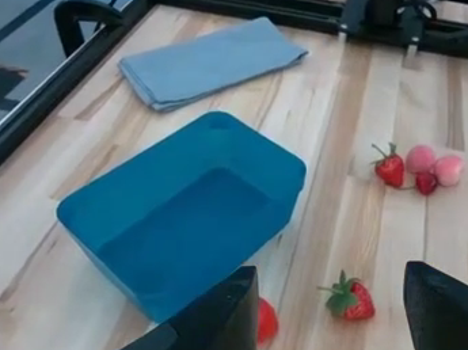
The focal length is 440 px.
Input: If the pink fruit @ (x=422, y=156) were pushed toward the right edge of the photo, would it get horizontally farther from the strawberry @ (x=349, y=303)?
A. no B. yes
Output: B. yes
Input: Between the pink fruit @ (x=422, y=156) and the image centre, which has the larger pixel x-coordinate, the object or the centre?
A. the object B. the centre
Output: A. the object
